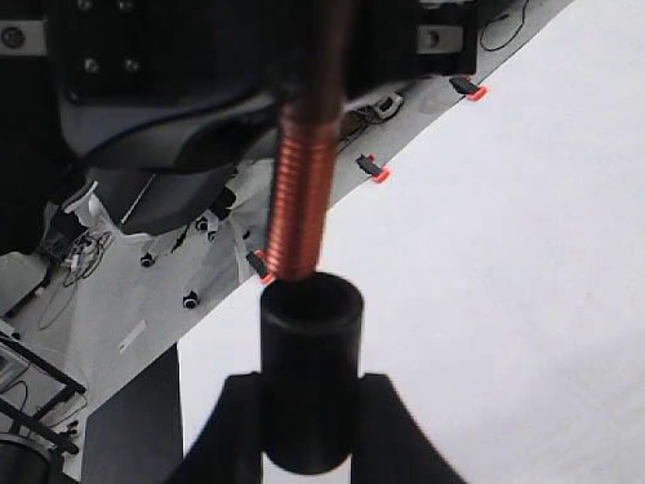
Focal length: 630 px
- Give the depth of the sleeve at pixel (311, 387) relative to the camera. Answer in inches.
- Around 4.1 inches
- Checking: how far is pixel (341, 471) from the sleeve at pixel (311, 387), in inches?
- Around 14.3 inches
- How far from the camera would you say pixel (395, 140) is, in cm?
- Around 230.7 centimeters
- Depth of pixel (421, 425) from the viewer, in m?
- Around 0.425 meters
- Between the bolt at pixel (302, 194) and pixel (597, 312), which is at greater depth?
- Pixel (597, 312)
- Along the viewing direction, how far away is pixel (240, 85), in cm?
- Around 8.8 centimeters
